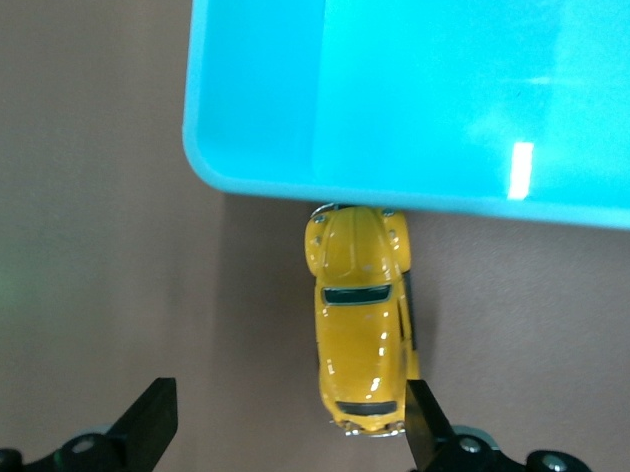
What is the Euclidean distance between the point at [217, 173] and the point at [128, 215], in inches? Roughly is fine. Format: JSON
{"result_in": 6}

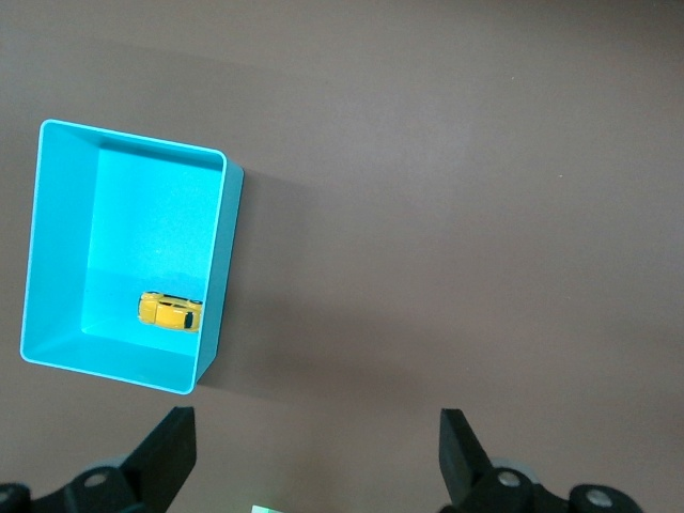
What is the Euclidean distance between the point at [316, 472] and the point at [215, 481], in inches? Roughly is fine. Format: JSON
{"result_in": 7}

